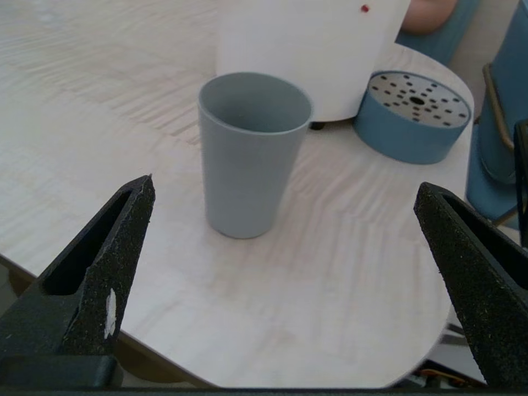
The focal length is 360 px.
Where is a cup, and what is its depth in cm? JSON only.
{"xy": [249, 154], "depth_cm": 23.3}
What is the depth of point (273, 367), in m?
0.23
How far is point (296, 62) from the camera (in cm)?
36.6
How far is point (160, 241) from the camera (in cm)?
29.4
